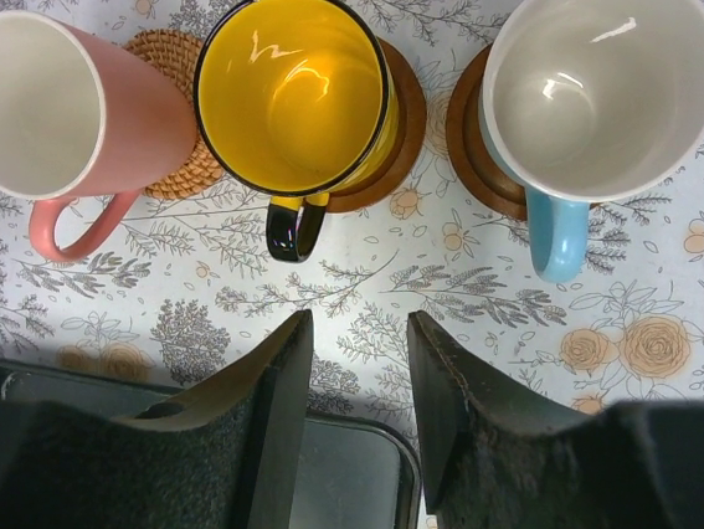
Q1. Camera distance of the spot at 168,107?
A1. Looks like 26.8 centimeters.

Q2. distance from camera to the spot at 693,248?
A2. I'd estimate 27.4 centimeters.

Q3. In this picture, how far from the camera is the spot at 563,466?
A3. It's about 4.2 centimeters away.

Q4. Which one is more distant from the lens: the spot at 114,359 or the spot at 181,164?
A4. The spot at 114,359 is farther.

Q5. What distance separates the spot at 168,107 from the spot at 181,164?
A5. About 4.7 centimeters, straight-line.

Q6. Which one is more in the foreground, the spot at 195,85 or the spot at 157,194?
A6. The spot at 195,85, I think.

